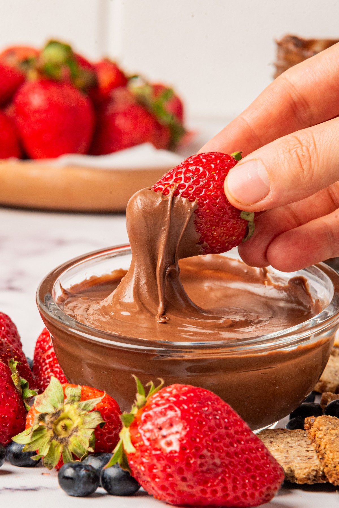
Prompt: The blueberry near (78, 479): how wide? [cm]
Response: 1.4cm

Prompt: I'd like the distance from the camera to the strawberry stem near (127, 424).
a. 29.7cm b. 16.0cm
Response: a. 29.7cm

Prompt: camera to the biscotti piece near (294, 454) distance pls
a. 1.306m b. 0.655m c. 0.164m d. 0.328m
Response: d. 0.328m

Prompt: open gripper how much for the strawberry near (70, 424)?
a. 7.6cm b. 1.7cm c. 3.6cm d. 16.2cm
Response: c. 3.6cm

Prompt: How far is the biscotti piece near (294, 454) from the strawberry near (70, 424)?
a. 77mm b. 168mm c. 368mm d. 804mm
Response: a. 77mm

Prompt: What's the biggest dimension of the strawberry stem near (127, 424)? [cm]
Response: 2.9cm

